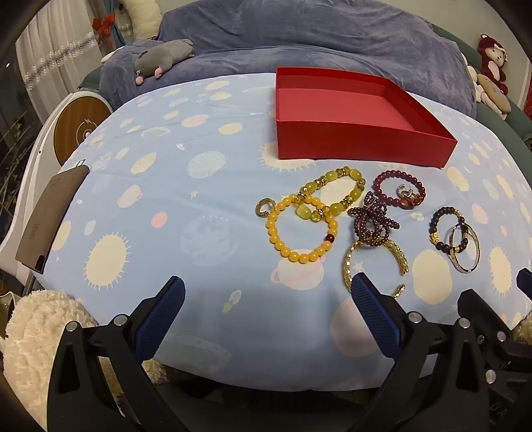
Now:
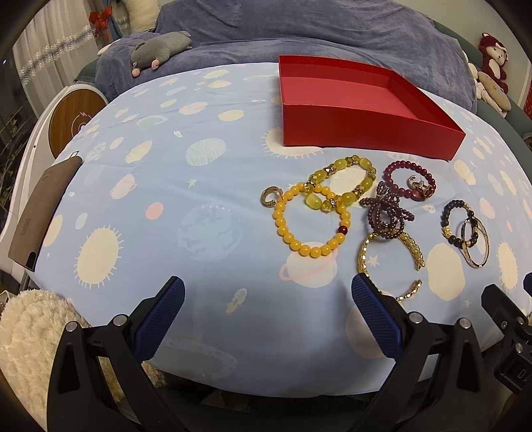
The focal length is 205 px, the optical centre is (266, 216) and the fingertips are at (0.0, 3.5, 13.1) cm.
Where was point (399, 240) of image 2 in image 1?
[385, 247]
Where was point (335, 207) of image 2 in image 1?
[324, 217]
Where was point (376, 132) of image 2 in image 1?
[366, 144]
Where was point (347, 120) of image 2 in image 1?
[340, 133]
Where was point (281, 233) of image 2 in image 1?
[273, 241]
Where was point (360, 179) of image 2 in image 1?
[349, 190]
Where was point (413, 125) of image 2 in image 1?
[404, 135]
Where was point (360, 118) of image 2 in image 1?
[353, 131]
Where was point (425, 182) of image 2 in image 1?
[415, 191]
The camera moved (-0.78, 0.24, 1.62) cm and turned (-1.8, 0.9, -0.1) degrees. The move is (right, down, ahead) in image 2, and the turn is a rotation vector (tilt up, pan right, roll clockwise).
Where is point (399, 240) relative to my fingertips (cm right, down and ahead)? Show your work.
Same point in image 1: (385, 247)
Lens distortion: too large to triangulate
Depth by eye ≈ 13.9 cm
Right of the camera ≈ 10.7 cm
Down from the camera ≈ 1.9 cm
Offset = (right, down, depth) - fingertips = (10.7, 1.9, 13.9) - (0.0, 3.5, 13.1) = (10.7, -1.6, 0.8) cm
Between the fingers? no
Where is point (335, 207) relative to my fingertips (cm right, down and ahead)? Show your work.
Same point in image 1: (324, 217)
Lens distortion: too large to triangulate
Depth by eye ≈ 15.9 cm
Right of the camera ≈ 5.6 cm
Down from the camera ≈ -0.7 cm
Offset = (right, down, depth) - fingertips = (5.6, -0.7, 15.9) - (0.0, 3.5, 13.1) = (5.6, -4.2, 2.8) cm
Between the fingers? no
